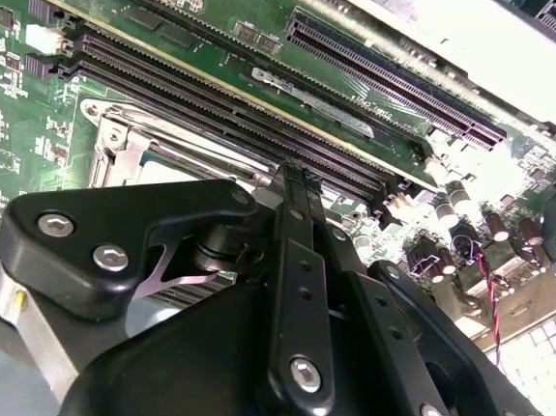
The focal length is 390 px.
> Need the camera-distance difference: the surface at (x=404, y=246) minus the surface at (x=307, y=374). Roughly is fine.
Along the depth axis, the surface at (x=404, y=246) lies beyond the surface at (x=307, y=374) by 5 inches.
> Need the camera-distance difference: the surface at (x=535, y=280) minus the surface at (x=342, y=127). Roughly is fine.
Along the depth axis, the surface at (x=535, y=280) lies beyond the surface at (x=342, y=127) by 2 inches.
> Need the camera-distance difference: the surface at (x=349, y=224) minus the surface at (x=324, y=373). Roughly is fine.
Along the depth axis, the surface at (x=349, y=224) lies beyond the surface at (x=324, y=373) by 5 inches.
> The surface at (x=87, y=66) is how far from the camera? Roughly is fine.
From the lens, the surface at (x=87, y=66) is about 5 inches away.
